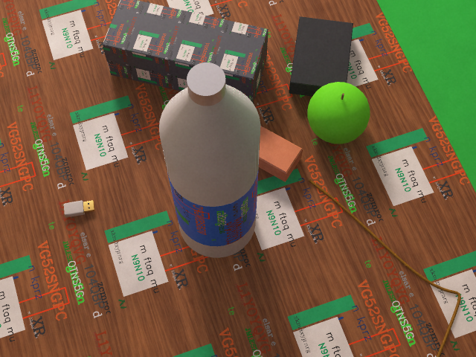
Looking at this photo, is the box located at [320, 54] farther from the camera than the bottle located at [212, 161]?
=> Yep
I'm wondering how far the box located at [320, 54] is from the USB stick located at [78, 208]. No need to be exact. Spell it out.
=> Fourteen inches
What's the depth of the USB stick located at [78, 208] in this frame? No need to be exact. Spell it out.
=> Thirty-four inches
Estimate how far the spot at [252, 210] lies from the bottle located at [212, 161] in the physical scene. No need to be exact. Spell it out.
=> Six inches
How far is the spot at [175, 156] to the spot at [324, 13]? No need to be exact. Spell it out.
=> Seventeen inches
